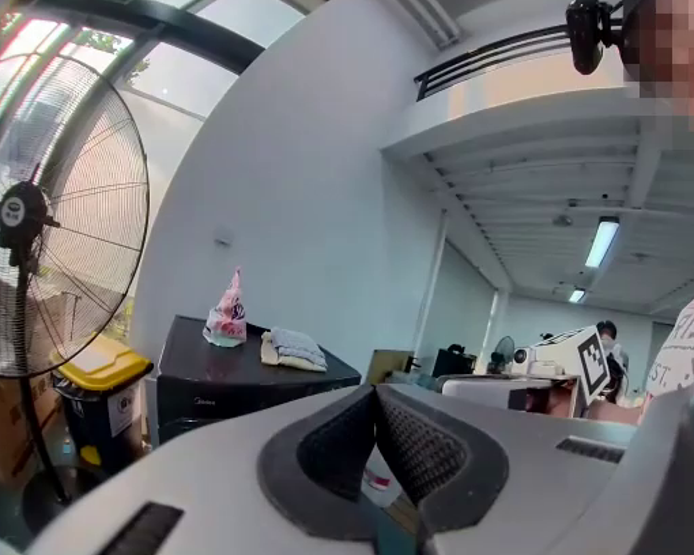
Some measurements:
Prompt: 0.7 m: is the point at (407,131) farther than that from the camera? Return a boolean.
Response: True

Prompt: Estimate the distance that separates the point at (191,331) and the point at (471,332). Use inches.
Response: 168.0 in.

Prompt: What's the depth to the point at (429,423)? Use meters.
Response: 0.064 m.

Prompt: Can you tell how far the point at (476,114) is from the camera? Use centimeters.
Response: 91.7 cm.

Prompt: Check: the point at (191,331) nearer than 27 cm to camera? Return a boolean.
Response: False

